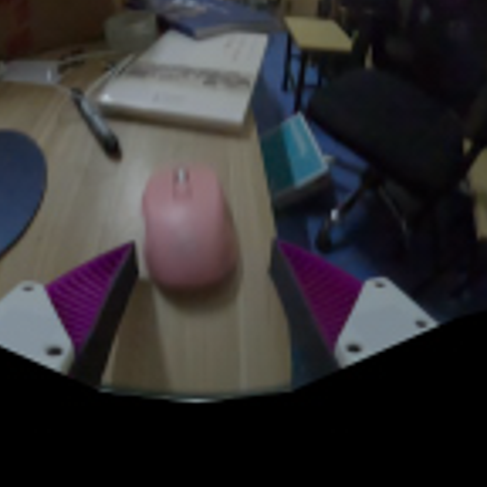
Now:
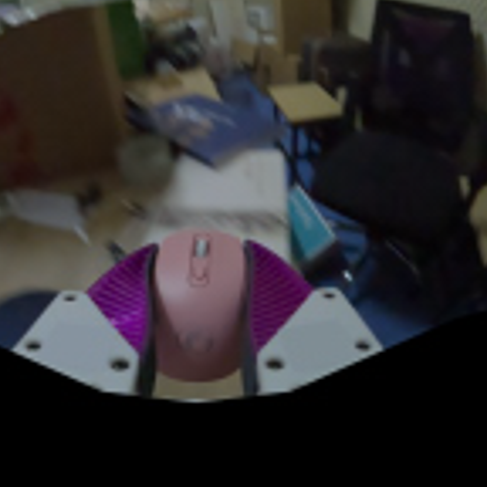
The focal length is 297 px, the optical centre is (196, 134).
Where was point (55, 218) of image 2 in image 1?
[36, 76]
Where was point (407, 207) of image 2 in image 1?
[403, 146]
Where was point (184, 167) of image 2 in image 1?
[167, 37]
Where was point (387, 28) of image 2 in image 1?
out of view
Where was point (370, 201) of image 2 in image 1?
[365, 130]
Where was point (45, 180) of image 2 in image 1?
[37, 51]
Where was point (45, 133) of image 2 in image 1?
[43, 3]
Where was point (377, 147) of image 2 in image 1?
[382, 85]
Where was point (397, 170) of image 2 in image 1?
[399, 110]
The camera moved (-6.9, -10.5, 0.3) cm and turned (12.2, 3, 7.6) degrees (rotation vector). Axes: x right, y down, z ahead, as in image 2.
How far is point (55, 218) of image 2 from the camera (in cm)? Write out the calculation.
Same point in image 1: (36, 76)
Lens distortion: too large to triangulate
Depth ≈ 44.5 cm
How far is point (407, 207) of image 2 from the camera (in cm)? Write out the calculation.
Same point in image 1: (403, 146)
Lens distortion: too large to triangulate
Depth ≈ 65.3 cm
